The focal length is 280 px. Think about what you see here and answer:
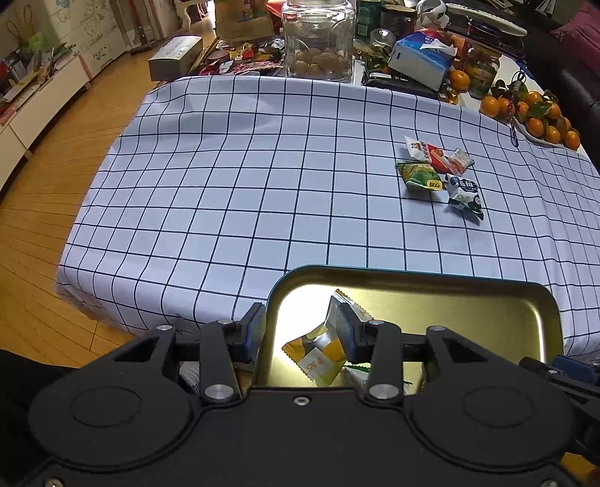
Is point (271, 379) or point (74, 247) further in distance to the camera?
point (74, 247)

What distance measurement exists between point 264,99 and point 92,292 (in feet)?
1.195

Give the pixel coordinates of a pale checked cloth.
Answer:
(263,180)

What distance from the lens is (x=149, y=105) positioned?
0.391 metres

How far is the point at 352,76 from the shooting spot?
1.440 feet

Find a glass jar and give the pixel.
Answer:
[319,38]

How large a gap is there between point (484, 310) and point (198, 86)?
0.492 meters

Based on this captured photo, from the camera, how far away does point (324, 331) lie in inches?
8.61

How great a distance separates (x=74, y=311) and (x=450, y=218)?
85.9 cm

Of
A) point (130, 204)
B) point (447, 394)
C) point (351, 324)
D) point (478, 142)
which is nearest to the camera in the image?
point (447, 394)

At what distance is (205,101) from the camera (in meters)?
0.374

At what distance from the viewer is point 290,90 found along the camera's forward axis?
374mm

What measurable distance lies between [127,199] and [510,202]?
53.9cm

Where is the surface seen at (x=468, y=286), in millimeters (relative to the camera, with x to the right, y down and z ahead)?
(158, 41, 232)

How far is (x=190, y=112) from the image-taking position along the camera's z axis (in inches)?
14.58

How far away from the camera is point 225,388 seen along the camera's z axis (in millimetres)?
60

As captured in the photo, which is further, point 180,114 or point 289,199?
point 180,114

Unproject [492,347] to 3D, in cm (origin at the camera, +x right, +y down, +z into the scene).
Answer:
(18.5, 10.2, 21.3)

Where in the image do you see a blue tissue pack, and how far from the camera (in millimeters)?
(424, 56), 358 millimeters

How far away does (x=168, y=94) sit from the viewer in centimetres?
38.9
